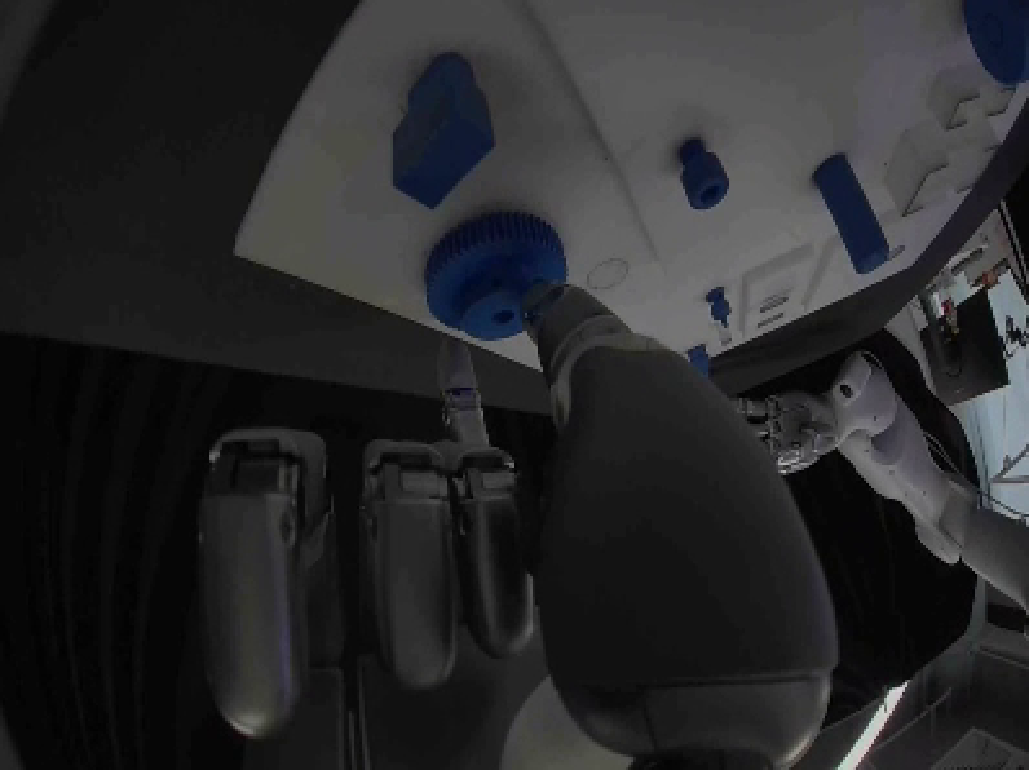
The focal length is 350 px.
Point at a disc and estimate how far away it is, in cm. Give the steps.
Pixel: (495, 270)
Edges: (447, 324), (538, 217)
Apparent span = sqrt((538 - 447)^2 + (324 - 217)^2) = 140 px
Physical span ≈ 5.1 cm
Depth = focal length * physical span / apparent span = 350 * 5.1 / 140 = 12.7 cm
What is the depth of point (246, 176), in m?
0.075
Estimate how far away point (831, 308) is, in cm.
31.5
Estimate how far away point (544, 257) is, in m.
0.125
